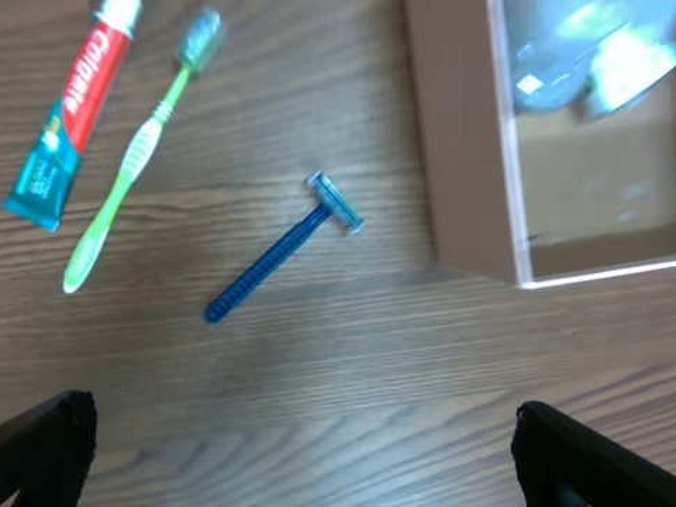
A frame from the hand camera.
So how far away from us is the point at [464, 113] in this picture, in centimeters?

23.4 cm

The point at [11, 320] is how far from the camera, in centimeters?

26.6 cm

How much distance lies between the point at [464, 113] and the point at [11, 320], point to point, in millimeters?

288 mm

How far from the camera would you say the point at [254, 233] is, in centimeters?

28.8 cm

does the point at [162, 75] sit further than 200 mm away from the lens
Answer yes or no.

yes

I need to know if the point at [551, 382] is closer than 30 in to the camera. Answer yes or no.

yes

